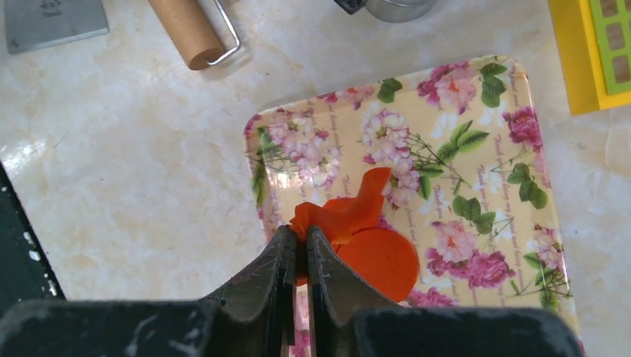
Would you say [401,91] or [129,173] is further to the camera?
[129,173]

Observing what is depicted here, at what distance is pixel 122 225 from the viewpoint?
11.75 inches

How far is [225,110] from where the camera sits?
11.34 inches

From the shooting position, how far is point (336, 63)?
0.919 feet

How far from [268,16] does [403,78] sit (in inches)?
4.62

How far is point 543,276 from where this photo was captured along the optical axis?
0.274 m

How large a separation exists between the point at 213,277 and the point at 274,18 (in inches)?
8.50

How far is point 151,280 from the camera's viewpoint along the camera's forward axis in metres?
0.299

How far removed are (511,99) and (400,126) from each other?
8.4 centimetres

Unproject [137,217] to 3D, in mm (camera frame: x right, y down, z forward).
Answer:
(-151, 33, 297)

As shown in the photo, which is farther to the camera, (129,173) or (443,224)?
(129,173)

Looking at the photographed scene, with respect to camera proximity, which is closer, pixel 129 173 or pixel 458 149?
pixel 458 149

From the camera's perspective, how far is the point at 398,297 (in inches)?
10.88

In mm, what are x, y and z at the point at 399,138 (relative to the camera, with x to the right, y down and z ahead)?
(64, -31, 276)

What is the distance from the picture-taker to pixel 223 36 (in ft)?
0.936

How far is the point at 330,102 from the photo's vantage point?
0.270 metres

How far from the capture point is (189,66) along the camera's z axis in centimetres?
26.6

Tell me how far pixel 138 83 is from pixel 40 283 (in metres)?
0.195

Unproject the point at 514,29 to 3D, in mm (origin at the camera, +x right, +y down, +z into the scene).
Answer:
(150, -112, 270)

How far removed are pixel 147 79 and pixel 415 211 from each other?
0.241 metres

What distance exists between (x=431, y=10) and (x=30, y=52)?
1.093ft
